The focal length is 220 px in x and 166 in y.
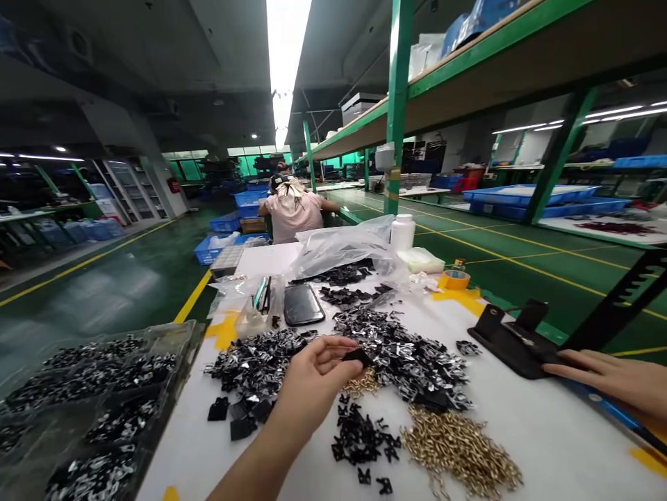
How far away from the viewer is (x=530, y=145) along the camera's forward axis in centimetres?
567.1

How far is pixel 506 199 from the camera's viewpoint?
1259mm

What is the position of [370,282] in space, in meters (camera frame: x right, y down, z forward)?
(0.096, 0.117, 0.617)

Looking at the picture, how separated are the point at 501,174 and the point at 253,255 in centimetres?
687.7

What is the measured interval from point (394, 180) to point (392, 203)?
106 mm

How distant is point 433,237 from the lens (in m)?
1.126

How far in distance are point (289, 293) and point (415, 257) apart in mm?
385

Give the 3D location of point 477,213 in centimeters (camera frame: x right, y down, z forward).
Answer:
(81.9, -28.3, 138.1)

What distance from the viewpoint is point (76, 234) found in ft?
10.323

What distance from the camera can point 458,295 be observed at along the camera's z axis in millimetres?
549

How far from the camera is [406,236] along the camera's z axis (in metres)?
0.703

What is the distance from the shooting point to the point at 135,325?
4.531ft

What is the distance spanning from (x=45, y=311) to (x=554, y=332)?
129.43 inches

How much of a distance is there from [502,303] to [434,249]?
0.597 m

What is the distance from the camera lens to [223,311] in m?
0.485

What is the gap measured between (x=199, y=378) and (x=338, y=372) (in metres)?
0.262

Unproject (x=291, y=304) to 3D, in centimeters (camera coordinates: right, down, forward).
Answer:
(-11.6, 19.2, 58.8)

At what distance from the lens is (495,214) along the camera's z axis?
131.4 cm
